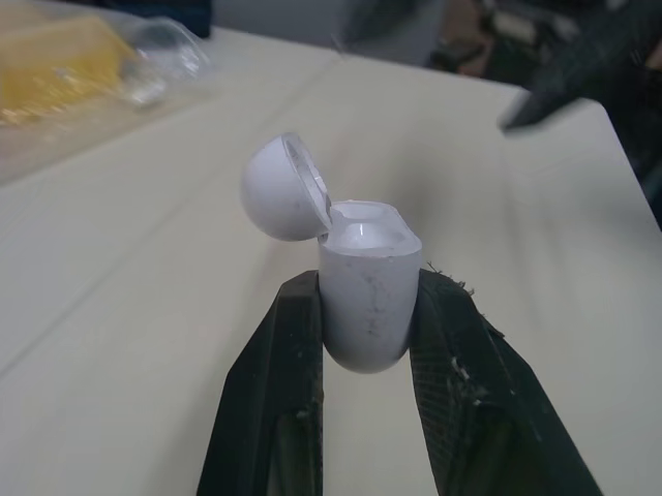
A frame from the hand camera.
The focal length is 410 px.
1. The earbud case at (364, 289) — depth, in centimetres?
7.4 cm.
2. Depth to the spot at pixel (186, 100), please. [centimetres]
47.1 cm.
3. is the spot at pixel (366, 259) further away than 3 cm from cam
Yes.
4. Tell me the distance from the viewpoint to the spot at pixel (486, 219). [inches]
13.8 in.
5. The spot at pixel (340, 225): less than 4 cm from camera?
No.
